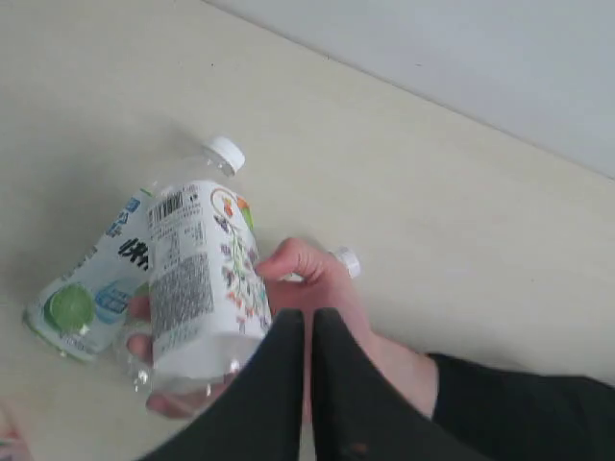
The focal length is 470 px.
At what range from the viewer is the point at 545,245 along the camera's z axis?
1.635ft

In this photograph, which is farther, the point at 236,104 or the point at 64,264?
the point at 236,104

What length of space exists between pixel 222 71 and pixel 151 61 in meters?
0.08

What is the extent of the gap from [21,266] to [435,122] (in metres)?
0.44

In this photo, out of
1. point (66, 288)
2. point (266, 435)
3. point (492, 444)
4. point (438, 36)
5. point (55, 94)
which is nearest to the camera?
point (266, 435)

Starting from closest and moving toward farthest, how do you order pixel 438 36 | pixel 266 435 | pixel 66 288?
pixel 266 435
pixel 66 288
pixel 438 36

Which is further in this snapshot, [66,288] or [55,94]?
[55,94]

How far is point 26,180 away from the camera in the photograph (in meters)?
0.47

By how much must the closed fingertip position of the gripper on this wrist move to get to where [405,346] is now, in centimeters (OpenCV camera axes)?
(9.4, 9.5, 33.4)

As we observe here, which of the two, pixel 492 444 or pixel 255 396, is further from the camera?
pixel 492 444

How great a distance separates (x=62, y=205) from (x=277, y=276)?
279 millimetres

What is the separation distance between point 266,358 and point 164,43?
503 millimetres

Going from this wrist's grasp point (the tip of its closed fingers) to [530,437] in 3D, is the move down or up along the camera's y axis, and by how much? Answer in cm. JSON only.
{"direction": "down", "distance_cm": 11.2}

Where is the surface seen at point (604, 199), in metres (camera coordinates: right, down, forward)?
(0.326, -0.014, 0.521)

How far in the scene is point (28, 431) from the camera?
40.5 cm

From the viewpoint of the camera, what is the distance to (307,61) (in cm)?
53.2

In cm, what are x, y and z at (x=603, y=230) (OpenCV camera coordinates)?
(31.8, 1.9, 51.0)

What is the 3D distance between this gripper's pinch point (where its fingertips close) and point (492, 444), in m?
0.24

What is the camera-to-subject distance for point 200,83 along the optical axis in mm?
513

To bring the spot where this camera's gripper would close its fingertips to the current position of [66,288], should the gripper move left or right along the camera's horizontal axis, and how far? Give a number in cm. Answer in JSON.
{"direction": "left", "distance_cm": 19.0}

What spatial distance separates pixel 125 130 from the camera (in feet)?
1.61

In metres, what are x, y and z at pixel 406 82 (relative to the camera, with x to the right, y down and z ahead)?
(0.110, -0.141, 0.516)

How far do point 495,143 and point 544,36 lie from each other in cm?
15.5

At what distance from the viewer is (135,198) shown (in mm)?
408

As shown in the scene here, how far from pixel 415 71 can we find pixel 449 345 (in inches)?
10.92

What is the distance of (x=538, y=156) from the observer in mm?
527

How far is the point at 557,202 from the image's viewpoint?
0.51 meters
